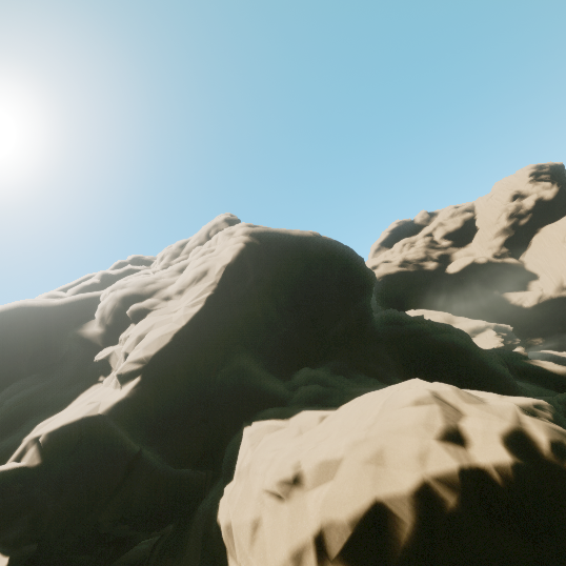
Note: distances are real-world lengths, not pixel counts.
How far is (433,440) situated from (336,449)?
2106 mm

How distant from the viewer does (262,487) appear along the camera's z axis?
7.34 metres

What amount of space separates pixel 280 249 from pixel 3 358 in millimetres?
20570

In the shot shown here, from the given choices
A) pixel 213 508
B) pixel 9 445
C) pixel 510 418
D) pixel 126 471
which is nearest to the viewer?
pixel 510 418

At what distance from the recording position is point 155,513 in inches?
415

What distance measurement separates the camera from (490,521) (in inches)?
230

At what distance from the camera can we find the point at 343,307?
855 inches

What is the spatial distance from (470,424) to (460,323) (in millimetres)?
73737

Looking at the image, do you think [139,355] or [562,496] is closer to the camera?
[562,496]

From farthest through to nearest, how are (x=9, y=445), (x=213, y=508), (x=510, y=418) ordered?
1. (x=9, y=445)
2. (x=213, y=508)
3. (x=510, y=418)

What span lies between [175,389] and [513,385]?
17388 mm

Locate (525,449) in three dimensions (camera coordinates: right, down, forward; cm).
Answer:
(479, 332, 674)

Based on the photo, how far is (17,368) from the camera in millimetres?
21886

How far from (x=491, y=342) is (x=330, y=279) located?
187 ft

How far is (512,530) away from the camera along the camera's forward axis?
18.8ft

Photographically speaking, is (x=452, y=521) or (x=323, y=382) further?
(x=323, y=382)

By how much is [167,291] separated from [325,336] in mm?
10552

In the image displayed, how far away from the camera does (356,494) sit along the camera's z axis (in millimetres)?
6296

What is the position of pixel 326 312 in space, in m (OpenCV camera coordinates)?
(2.62, 1.89, 20.59)

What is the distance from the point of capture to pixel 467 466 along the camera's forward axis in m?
6.36

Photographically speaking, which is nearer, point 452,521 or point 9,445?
point 452,521

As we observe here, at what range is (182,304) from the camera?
18615 millimetres

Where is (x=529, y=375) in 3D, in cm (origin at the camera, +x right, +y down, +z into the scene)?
(2206, 836, 3079)
